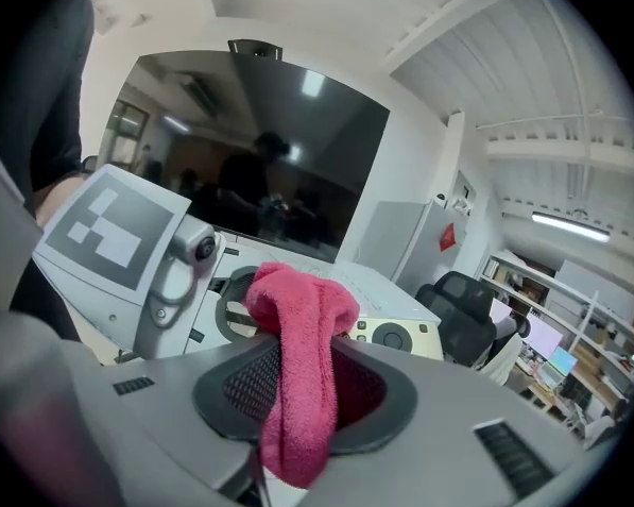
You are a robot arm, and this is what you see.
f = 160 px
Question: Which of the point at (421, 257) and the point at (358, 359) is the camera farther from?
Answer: Probably the point at (421, 257).

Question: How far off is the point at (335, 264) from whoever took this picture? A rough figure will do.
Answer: Somewhere near 67 centimetres.

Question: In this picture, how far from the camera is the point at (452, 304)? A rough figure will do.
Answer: Looks like 74 centimetres.

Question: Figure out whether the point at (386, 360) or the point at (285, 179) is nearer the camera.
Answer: The point at (386, 360), by the look of it.

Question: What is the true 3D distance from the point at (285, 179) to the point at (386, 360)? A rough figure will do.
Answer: Close to 57 centimetres.

